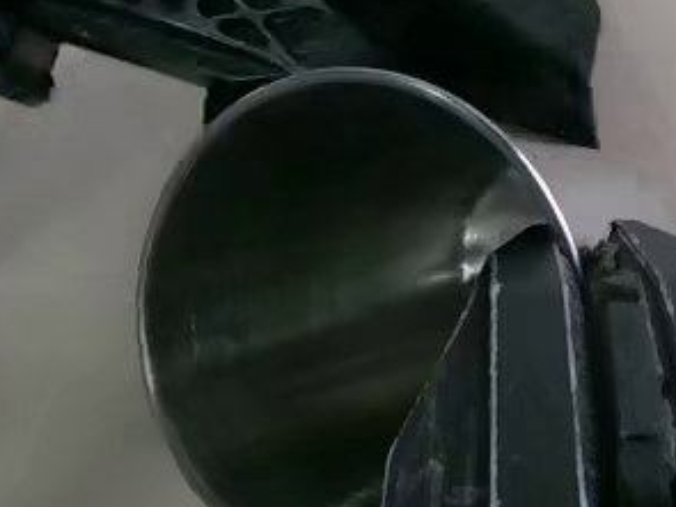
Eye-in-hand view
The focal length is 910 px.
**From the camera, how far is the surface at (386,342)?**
Its depth is about 133 mm.

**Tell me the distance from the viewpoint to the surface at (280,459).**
The depth is 121 mm.

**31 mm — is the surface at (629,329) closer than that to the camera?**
Nope

